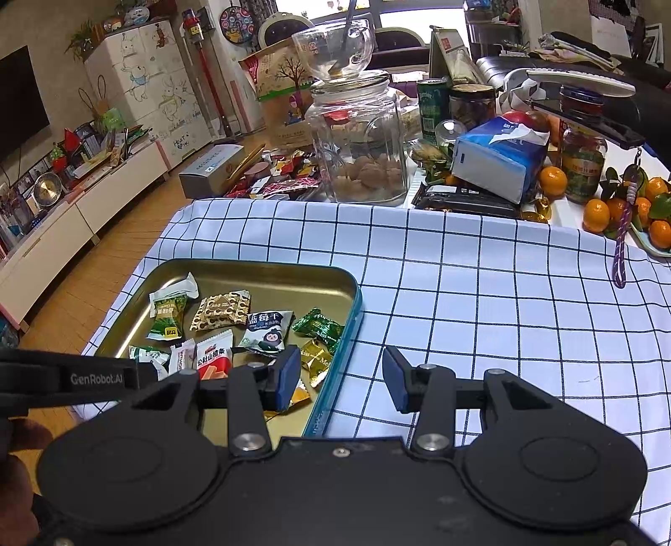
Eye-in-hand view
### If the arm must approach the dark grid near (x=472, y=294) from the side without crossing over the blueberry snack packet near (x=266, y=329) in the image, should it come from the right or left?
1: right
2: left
1

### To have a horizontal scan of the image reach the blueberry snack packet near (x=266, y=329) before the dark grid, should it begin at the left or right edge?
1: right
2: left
2

